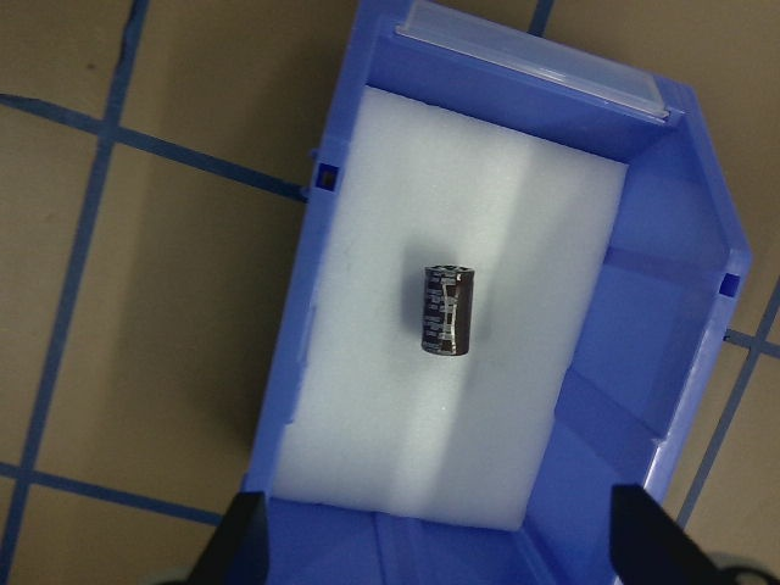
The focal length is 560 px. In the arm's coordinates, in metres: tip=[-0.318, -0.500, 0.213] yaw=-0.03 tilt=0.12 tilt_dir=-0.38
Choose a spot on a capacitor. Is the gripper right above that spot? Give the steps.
Capacitor: at (447, 283)
Spot straight below the gripper: (377, 343)
Offset right in the image ≈ 0.042 m
Offset up in the image ≈ 0.040 m
Image right, in the arm's axes = (cos(yaw), sin(yaw)) = (cos(-0.03), sin(-0.03)) = (1.000, -0.030)
Image up, in the arm's axes = (-sin(yaw), cos(yaw)) = (0.030, 1.000)
Move = offset right * image right + offset up * image up = 0.042 * (1.000, -0.030) + 0.040 * (0.030, 1.000) = (0.043, 0.039) m
Target = tip + move = (-0.318, -0.500) + (0.043, 0.039) = (-0.275, -0.461) m
Distance to move = sqrt(0.043^2 + 0.039^2) = 0.058 m
Lined up (within 0.02 m)? 0.058 >= 0.02, so no
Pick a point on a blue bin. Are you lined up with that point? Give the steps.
Blue bin: at (678, 255)
Spot straight below the gripper: (377, 343)
Offset right in the image ≈ 0.158 m
Offset up in the image ≈ 0.058 m
Image right, in the arm's axes = (cos(yaw), sin(yaw)) = (cos(-0.03), sin(-0.03)) = (1.000, -0.030)
Image up, in the arm's axes = (-sin(yaw), cos(yaw)) = (0.030, 1.000)
Move = offset right * image right + offset up * image up = 0.158 * (1.000, -0.030) + 0.058 * (0.030, 1.000) = (0.160, 0.053) m
Target = tip + move = (-0.318, -0.500) + (0.160, 0.053) = (-0.158, -0.447) m
Distance to move = sqrt(0.160^2 + 0.053^2) = 0.169 m
Lined up (within 0.02 m)? 0.169 >= 0.02, so no
